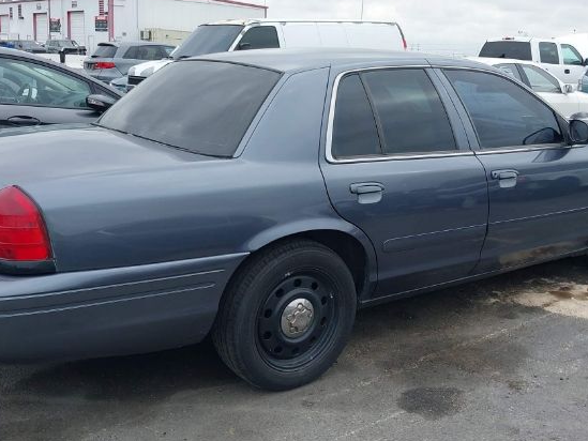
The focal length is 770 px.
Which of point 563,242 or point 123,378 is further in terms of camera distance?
point 563,242

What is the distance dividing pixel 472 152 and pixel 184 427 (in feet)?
6.89

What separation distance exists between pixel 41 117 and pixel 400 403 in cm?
404

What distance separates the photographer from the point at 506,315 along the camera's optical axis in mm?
4690

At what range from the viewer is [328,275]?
11.9 feet

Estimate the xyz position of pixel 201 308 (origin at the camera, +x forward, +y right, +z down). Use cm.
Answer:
(326, -39, 37)

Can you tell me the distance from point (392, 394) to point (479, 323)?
1.12 m

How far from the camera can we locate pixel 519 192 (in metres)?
4.33

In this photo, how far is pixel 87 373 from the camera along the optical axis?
3805 mm

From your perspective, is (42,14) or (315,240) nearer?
(315,240)

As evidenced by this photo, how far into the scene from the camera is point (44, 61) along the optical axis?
21.3ft

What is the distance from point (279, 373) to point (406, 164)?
121 cm

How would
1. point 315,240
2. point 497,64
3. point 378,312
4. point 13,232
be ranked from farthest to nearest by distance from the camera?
point 497,64 > point 378,312 > point 315,240 > point 13,232

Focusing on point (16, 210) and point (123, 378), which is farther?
point (123, 378)

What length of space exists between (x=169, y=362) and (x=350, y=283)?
102 centimetres

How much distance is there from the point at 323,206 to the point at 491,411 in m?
1.20

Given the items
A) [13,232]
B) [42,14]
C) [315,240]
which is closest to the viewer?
[13,232]

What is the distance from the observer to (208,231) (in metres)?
3.19

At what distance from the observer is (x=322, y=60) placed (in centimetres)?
396

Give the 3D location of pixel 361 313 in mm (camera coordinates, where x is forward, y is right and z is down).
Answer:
(4700, 412, 564)

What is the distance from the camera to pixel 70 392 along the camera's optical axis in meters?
3.62

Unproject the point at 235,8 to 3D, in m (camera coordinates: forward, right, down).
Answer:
(44.70, -3.47, -12.51)

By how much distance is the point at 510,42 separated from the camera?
16.5m
